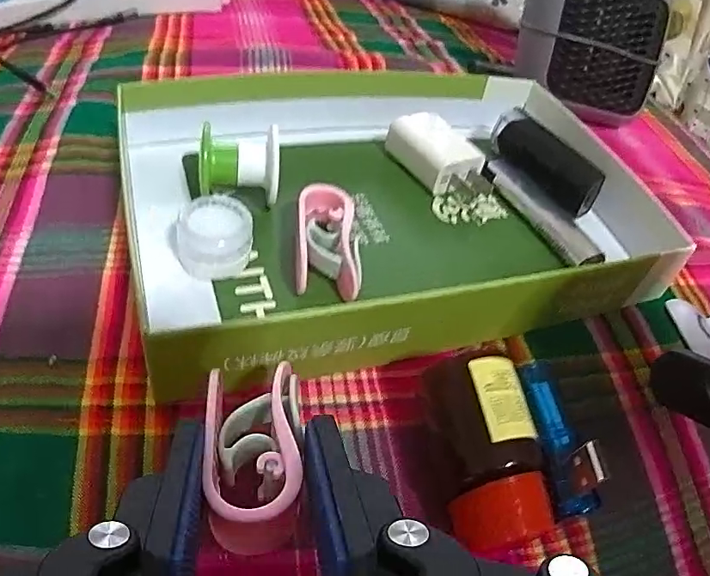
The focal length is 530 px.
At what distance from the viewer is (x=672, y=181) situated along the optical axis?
0.337 meters

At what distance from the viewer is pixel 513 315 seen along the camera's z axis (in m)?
0.184

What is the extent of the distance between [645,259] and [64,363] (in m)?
0.223

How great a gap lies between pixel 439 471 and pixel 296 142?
0.565ft

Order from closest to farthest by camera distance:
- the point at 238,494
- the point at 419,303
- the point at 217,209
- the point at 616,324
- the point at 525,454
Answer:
the point at 238,494
the point at 525,454
the point at 419,303
the point at 217,209
the point at 616,324

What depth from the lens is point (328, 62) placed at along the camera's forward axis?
0.328 metres

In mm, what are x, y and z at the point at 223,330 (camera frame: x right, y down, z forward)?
(-34, 11, 133)

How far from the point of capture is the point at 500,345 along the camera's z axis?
194 mm

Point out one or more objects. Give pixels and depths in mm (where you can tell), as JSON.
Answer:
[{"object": "blue USB stick", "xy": [562, 434], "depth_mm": 150}, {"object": "pink clip", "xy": [253, 469], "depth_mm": 114}, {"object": "white charger", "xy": [433, 151], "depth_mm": 239}, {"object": "clear round jar", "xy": [214, 233]}, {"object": "orange cap", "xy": [503, 511], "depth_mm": 124}, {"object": "green box", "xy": [339, 340], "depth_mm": 154}]

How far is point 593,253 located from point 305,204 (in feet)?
0.443

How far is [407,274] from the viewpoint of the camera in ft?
0.685

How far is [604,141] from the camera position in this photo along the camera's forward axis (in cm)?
35.0

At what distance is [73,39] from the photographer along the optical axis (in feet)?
1.075

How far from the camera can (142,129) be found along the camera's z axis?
0.746 ft

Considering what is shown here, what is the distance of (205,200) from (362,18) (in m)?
0.329

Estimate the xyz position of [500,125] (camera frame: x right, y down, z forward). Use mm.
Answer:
(82, -87, 273)

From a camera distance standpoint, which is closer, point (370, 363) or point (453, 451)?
point (453, 451)

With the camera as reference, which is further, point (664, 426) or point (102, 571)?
point (664, 426)
